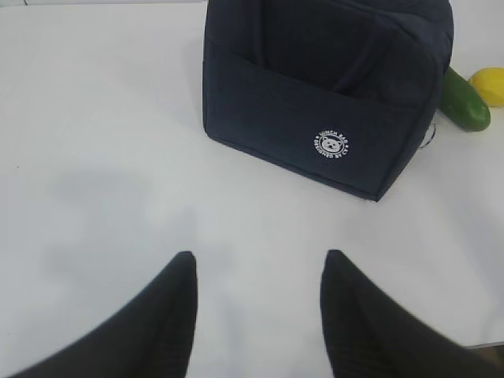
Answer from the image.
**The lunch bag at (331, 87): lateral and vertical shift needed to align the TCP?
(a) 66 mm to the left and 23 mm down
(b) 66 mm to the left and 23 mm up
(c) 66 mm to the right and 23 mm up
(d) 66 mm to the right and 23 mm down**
c

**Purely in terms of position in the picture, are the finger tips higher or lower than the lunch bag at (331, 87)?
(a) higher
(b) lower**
b

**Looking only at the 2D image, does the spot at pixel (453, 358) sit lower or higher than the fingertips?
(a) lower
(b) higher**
a

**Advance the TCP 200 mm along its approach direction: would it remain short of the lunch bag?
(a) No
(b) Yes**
b

